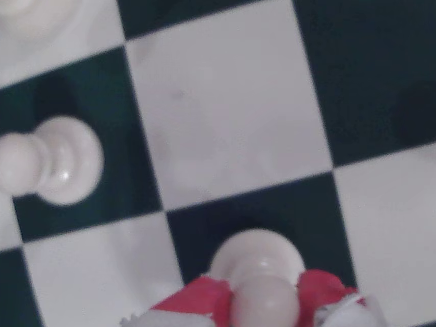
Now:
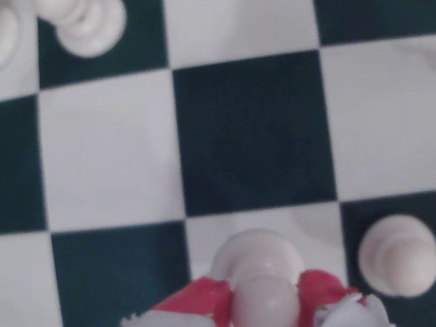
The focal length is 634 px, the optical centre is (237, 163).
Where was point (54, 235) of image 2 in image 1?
out of view
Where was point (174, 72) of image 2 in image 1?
[170, 213]
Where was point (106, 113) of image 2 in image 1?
[101, 264]
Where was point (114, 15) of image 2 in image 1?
[89, 153]
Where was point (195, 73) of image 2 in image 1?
[194, 213]
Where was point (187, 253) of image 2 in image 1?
out of view
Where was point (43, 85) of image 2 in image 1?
[26, 238]
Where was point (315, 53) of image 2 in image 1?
[330, 175]
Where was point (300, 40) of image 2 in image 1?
[311, 161]
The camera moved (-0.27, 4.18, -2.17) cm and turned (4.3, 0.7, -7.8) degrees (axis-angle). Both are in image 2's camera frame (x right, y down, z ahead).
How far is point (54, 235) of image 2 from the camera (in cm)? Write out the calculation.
In image 1: out of view, so can't triangulate
Depth by eye ≈ 15.9 cm
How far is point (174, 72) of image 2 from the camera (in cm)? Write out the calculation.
In image 1: (170, 213)
Lens distortion: small
Without the rotation = (170, 213) rotated by (-4.3, -0.7, 7.8) degrees = (152, 251)
Parallax in y = 251 − 72 = 179 px
Pixels from centre = 251 − 163 = 88 px
Depth = (focal length × move down − pixels from centre × move ahead) / parallax = (634 × 4.18 − 88 × (-2.17)) / 179 = (2650.12 − (-190.96)) / 179 = 2841.08 / 179 = 15.9 cm
